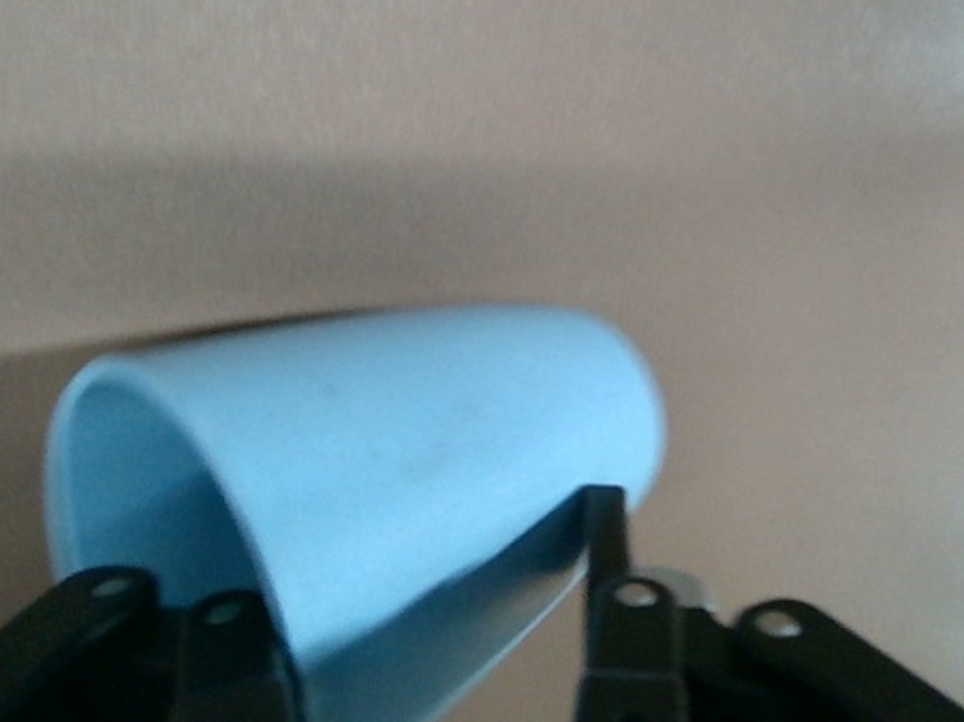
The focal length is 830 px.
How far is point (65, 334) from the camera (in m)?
0.151
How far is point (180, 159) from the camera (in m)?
0.160
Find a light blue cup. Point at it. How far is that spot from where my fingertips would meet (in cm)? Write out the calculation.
Where the fingertips would meet: pixel (533, 565), depth ≈ 16.4 cm
Light blue cup: pixel (368, 468), depth ≈ 12.1 cm
Forward = object depth - fingertip depth = 12.1 - 16.4 = -4.3 cm
Right of the fingertips ≈ -2.1 cm
Down from the fingertips ≈ -3.1 cm
Distance = √(forward² + right² + down²) = √((-4.3)² + (-2.1)² + (-3.1)²) = 5.7 cm
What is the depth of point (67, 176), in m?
0.148
